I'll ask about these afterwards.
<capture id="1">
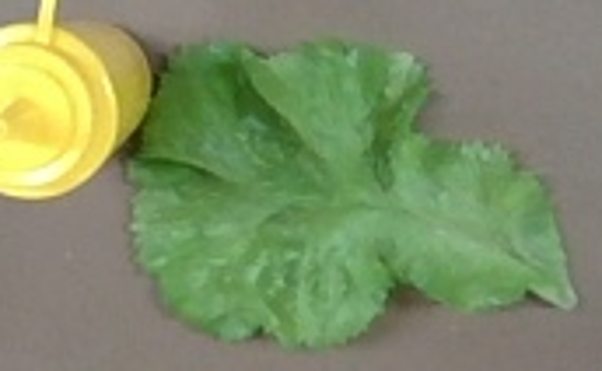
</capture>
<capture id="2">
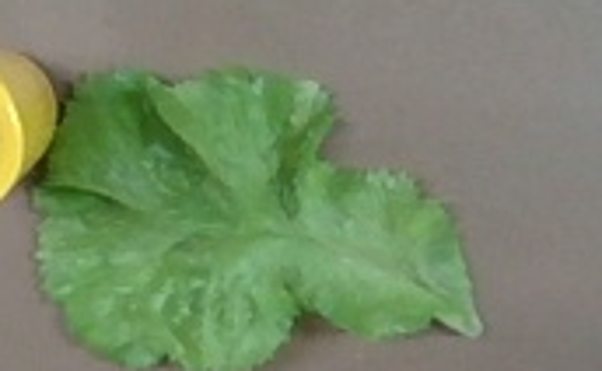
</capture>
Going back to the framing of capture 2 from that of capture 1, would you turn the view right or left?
Right.

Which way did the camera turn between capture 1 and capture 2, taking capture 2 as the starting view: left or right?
Left.

